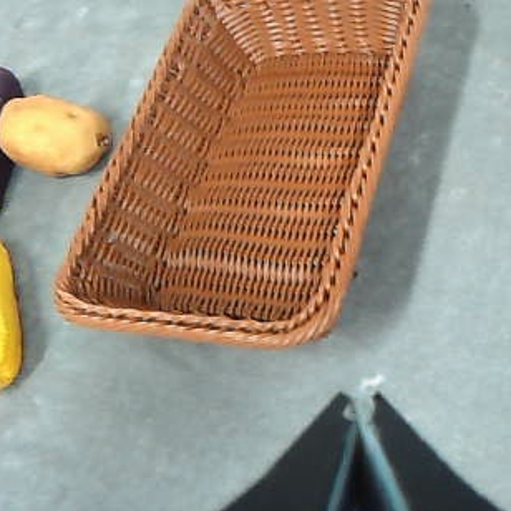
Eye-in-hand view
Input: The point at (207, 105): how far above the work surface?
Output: It's 0.8 inches up.
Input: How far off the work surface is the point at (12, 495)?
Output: Its height is 0.0 inches.
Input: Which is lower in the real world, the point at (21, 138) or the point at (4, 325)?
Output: The point at (4, 325) is lower.
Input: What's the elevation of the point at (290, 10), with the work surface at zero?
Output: It's 1.6 inches up.
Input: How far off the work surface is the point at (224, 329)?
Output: Its height is 2.2 inches.
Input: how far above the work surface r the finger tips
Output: The drop is 10.6 inches.
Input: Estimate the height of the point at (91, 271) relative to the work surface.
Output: Its height is 1.9 inches.
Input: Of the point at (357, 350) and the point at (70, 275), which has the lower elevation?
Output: It's the point at (357, 350).
